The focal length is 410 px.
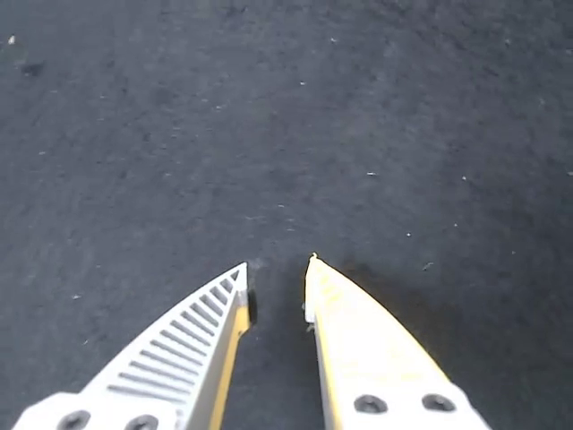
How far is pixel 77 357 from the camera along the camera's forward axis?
0.147 m

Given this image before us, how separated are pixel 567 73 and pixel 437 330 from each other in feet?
0.351

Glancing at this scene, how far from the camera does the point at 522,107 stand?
0.494ft

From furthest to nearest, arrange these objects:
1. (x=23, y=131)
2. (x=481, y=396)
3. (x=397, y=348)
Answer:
(x=23, y=131), (x=481, y=396), (x=397, y=348)

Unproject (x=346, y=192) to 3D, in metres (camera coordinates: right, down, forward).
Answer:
(0.026, -0.007, 0.150)

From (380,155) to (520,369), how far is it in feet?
0.287

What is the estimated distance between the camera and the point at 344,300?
107 mm

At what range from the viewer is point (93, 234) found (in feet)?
0.501

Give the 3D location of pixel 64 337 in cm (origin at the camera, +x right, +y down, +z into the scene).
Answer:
(-7.7, 4.6, 14.8)

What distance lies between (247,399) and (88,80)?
0.135 meters

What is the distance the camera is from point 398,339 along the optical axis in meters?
0.091

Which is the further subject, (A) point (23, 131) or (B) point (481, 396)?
(A) point (23, 131)

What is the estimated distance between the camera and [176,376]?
8.3cm

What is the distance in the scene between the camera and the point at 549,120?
0.490ft

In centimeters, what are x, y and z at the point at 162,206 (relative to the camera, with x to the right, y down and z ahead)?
(-4.3, -0.1, 15.3)

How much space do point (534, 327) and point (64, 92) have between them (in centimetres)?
19.3

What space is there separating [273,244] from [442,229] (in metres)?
0.061

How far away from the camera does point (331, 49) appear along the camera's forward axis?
0.517 feet

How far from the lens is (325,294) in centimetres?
11.0

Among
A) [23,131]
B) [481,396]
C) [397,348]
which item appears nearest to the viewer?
[397,348]

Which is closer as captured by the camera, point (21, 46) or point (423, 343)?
point (423, 343)

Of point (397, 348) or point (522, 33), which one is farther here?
point (522, 33)
